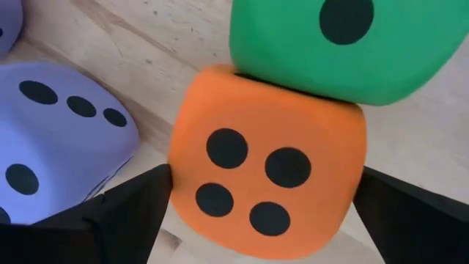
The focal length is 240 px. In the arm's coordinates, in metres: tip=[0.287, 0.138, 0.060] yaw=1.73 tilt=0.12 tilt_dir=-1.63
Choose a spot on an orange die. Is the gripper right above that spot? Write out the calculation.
Orange die: at (267, 161)
Where the gripper would land: (258, 175)
Offset right in the image ≈ 0.003 m
Offset up in the image ≈ 0.015 m
Image right, in the arm's axes = (cos(yaw), sin(yaw)) = (cos(1.73), sin(1.73)) = (-0.159, 0.987)
Image up, in the arm's axes = (-sin(yaw), cos(yaw)) = (-0.987, -0.159)
Move = offset right * image right + offset up * image up = 0.003 * (-0.159, 0.987) + 0.015 * (-0.987, -0.159) = (-0.015, 0.001) m
Goal = tip + move = (0.287, 0.138) + (-0.015, 0.001) = (0.272, 0.139) m
Length of the move = sqrt((-0.015)^2 + 0.001^2) = 0.015 m
Lined up (within 0.02 m)? 0.015 < 0.02, so yes
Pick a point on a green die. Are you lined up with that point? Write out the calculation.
Green die: at (337, 44)
Where the gripper would land: (258, 175)
Offset right in the image ≈ 0.022 m
Offset up in the image ≈ 0.055 m
Image right, in the arm's axes = (cos(yaw), sin(yaw)) = (cos(1.73), sin(1.73)) = (-0.159, 0.987)
Image up, in the arm's axes = (-sin(yaw), cos(yaw)) = (-0.987, -0.159)
Move = offset right * image right + offset up * image up = 0.022 * (-0.159, 0.987) + 0.055 * (-0.987, -0.159) = (-0.058, 0.013) m
Goal = tip + move = (0.287, 0.138) + (-0.058, 0.013) = (0.229, 0.151) m
Length of the move = sqrt((-0.058)^2 + 0.013^2) = 0.059 m
Lined up (within 0.02 m)? 0.059 >= 0.02, so no
